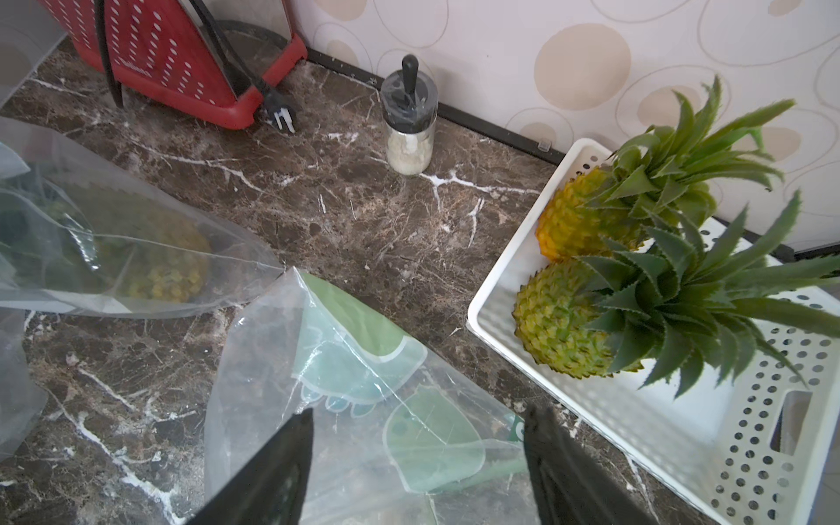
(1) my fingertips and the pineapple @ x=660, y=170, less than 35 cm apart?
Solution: Yes.
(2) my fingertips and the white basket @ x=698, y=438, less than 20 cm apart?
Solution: No.
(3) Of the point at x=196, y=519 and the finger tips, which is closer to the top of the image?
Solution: The finger tips.
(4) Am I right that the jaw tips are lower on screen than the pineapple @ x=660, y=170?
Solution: Yes.
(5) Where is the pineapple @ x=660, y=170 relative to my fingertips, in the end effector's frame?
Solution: Right 18.1 cm, up 4.6 cm and forward 16.6 cm.
